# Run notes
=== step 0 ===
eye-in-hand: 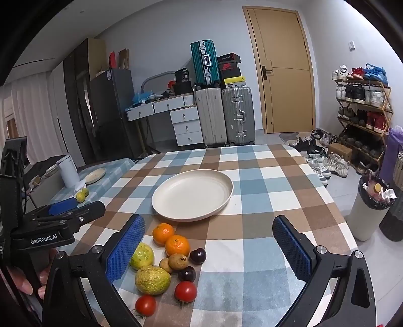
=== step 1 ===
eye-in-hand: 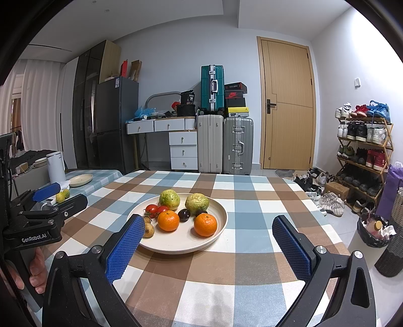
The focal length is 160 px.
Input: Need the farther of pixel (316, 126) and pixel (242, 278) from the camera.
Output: pixel (316, 126)
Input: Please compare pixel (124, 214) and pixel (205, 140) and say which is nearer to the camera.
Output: pixel (124, 214)
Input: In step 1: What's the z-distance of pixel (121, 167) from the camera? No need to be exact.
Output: about 2.2 m
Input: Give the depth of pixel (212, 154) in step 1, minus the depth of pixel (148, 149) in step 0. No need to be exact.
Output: -0.6 m
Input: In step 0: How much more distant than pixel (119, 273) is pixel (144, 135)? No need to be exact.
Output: about 2.4 m
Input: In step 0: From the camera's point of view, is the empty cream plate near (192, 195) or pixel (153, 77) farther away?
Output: pixel (153, 77)
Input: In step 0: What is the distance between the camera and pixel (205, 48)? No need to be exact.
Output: about 1.6 m
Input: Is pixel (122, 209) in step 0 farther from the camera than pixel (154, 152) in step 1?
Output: no
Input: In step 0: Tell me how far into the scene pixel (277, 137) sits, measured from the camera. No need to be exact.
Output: about 2.2 m
